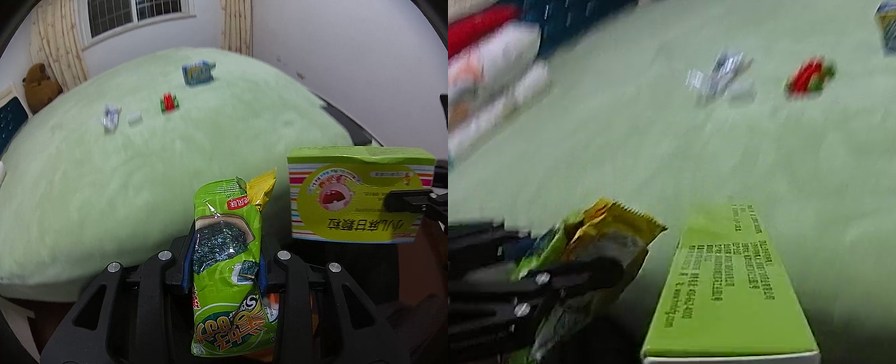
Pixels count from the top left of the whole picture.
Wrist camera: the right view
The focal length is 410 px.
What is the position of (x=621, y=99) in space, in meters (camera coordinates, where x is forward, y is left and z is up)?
(0.699, 0.089, 0.143)

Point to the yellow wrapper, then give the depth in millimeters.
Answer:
(614,229), 225 millimeters

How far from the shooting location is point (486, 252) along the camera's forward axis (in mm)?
225

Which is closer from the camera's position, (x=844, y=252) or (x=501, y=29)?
(x=844, y=252)

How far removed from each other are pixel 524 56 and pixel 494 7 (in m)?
0.724

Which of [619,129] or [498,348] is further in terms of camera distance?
[619,129]

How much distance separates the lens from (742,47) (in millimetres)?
664

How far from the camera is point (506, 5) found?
1.748 meters

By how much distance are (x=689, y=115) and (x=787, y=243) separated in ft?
0.892

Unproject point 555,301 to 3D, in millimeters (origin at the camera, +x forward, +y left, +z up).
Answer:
(188, 58, -55)

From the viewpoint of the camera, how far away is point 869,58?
43.2 cm

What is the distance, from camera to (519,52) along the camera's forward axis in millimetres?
1236

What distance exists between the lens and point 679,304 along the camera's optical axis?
3.24 inches

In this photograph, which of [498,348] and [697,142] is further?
[697,142]

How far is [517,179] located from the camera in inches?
24.35

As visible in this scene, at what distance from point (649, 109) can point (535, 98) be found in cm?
81.9

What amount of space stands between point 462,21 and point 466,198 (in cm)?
81.1

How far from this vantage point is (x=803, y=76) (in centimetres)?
42.4
